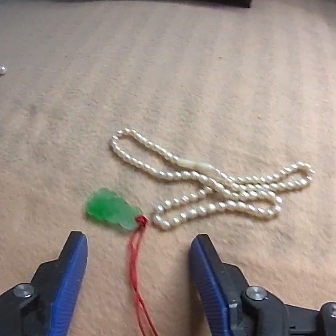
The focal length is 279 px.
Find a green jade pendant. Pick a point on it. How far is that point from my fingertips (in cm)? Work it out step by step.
Where the fingertips would meet: pixel (136, 242), depth ~ 12.9 cm
Green jade pendant: pixel (112, 209), depth ~ 13.9 cm
Ahead = object depth - fingertip depth = 13.9 - 12.9 = 1.0 cm
Right of the fingertips ~ -1.2 cm
Down from the fingertips ~ -1.4 cm
Distance = sqrt(ahead**2 + right**2 + down**2) = sqrt(1.0**2 + (-1.2)**2 + (-1.4)**2) = 2.1 cm
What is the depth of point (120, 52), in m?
0.20
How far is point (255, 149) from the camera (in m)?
0.14
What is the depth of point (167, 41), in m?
0.20
